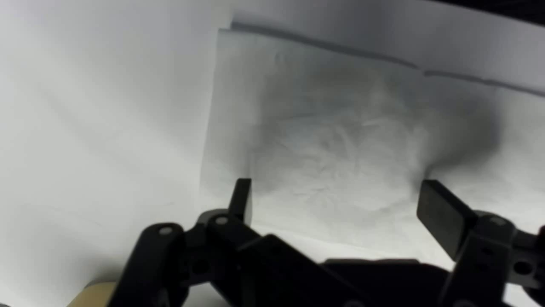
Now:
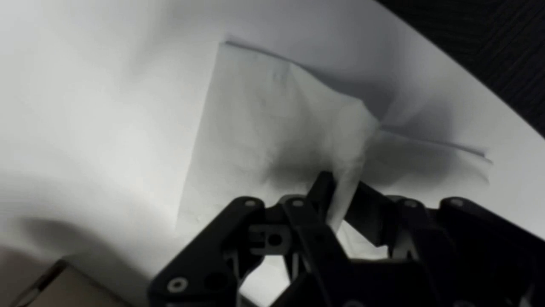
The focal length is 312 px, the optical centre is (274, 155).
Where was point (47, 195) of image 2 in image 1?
hidden
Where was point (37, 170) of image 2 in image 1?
hidden
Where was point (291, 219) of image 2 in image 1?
on the gripper
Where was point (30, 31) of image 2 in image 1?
[211, 147]
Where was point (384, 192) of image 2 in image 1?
on the gripper
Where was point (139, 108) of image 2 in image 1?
[307, 184]
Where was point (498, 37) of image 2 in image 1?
out of view
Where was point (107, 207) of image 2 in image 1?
hidden
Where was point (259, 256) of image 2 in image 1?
on the gripper
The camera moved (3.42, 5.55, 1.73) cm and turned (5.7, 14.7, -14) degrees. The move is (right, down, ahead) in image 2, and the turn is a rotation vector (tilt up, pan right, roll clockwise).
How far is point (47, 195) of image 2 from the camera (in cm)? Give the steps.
In image 1: hidden, so can't triangulate
Depth ≈ 16.8 cm
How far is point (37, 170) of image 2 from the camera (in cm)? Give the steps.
In image 1: hidden, so can't triangulate
Depth ≈ 16.4 cm
